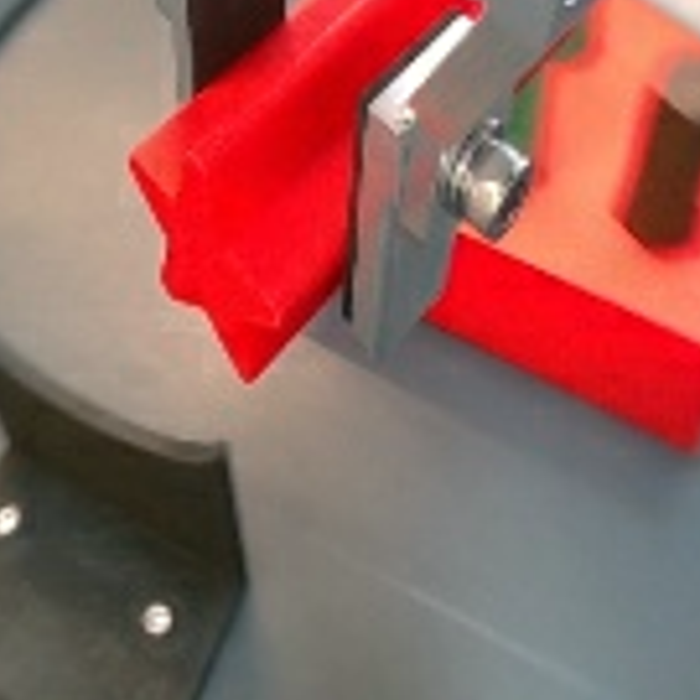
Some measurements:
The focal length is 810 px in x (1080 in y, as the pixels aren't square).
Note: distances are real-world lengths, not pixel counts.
The direct distance between pixel 277,365 and pixel 28,334 works out to 12.4 centimeters.
Relative to the camera, pixel 324,593 sits at a depth of 32.0 centimeters.
From the viewpoint of this photo, pixel 251,671 is 30.5 centimeters away.
From where the picture was taken, pixel 334,458 is about 35.0 centimeters away.
